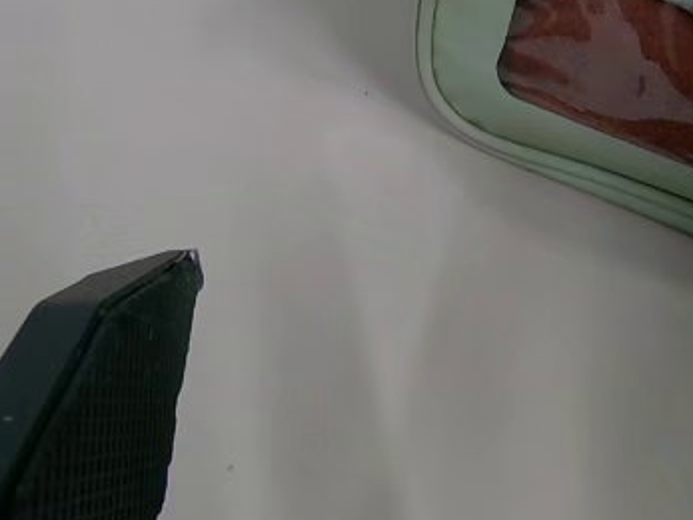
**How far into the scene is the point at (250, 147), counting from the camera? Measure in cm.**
22.4 cm

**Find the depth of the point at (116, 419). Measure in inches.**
2.9 in

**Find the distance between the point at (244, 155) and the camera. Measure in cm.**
22.1 cm

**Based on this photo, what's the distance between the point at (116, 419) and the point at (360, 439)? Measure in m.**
0.101 m

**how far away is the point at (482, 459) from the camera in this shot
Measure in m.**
0.169 m

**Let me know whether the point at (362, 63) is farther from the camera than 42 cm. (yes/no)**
No

